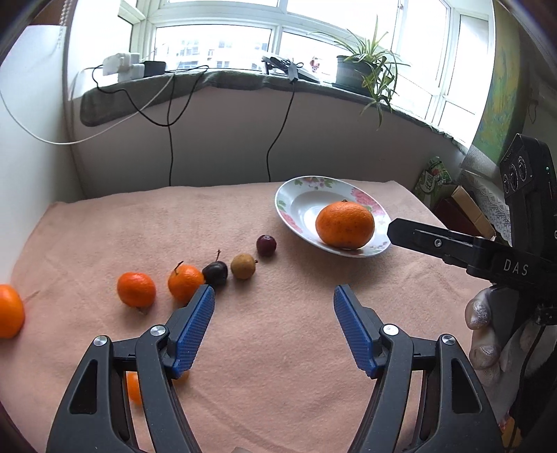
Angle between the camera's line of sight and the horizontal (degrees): 40 deg
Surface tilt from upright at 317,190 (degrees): 58 deg
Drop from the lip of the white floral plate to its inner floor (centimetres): 2.7 centimetres
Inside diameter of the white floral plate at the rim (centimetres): 16.1 centimetres
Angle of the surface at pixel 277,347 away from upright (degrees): 90 deg
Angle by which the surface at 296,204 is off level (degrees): 33 deg
